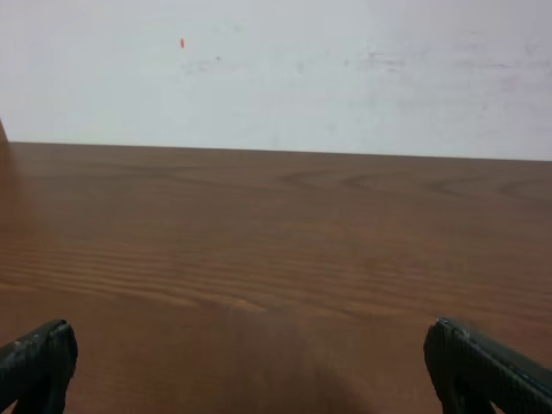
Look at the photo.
Input: Distance of pixel (261, 61) from the lens? Use cm. No need to be exact. Leave out the unit.
Output: 56
Input: How far off is pixel (202, 33) from pixel (181, 167)? Use cm. No need to be exact. Leave out the unit.
Output: 20
Input: How far from pixel (16, 335) is pixel (243, 143)? Use cm. No need to be exact. Leave out the unit.
Output: 43
Input: Guess how far pixel (452, 105) is from the lens. Use cm. No need to be exact. Leave out the unit.
Output: 57
Input: Tell me which of pixel (16, 335) and pixel (202, 33) is more distant from the lens.
Output: pixel (202, 33)
Input: Pixel (243, 143) closer than 100 cm to the lens? Yes or no?
Output: yes
Input: Depth reading at pixel (460, 27)? Use cm. No need to be exact. Leave out the unit.
Output: 52
